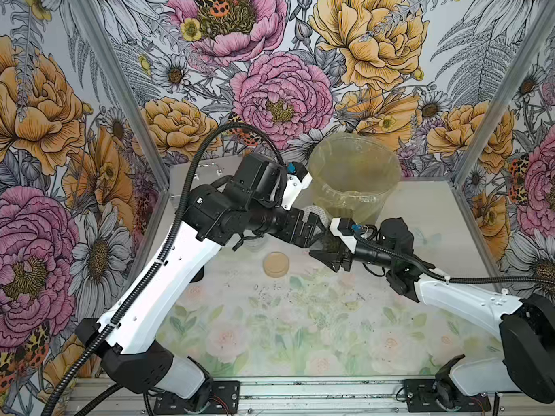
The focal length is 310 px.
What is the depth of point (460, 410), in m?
0.732
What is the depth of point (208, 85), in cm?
96.9
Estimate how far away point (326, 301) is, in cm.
91.7
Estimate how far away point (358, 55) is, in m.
0.906
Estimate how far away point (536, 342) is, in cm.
43.6
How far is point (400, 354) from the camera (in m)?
0.824
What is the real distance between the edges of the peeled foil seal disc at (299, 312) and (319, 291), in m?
0.086
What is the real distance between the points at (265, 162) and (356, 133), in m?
0.709
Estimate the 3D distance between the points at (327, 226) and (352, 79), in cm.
53.9
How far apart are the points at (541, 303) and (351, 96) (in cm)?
76.8
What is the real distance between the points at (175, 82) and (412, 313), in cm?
100.7
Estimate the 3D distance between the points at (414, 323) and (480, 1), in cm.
88.2
